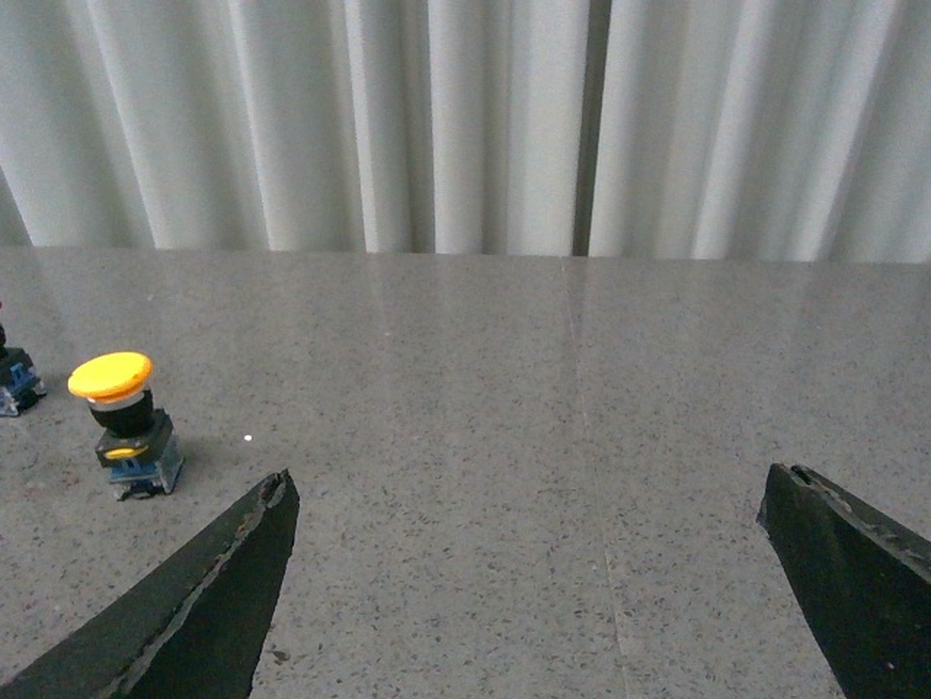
How far is it, along the gripper's heading, from the fingertips to the yellow cap seen at 111,377? Answer: 174 mm.
Which side would I find the yellow cap seen at 111,377 on relative to my fingers, left or right? Answer: left
